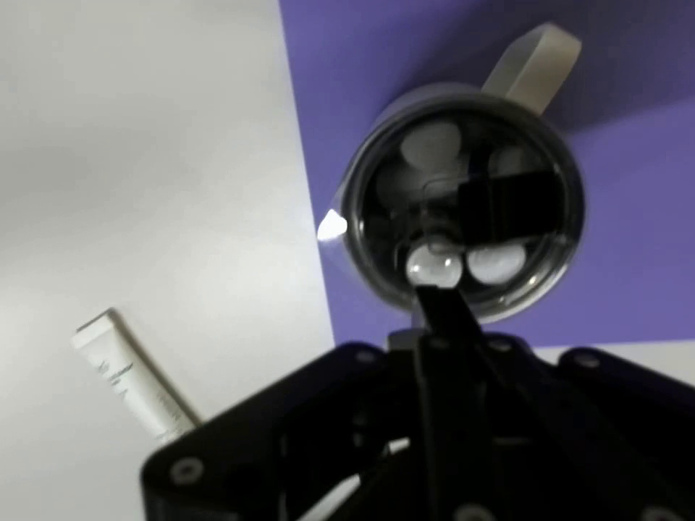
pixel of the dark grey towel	Not in view
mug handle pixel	(533, 68)
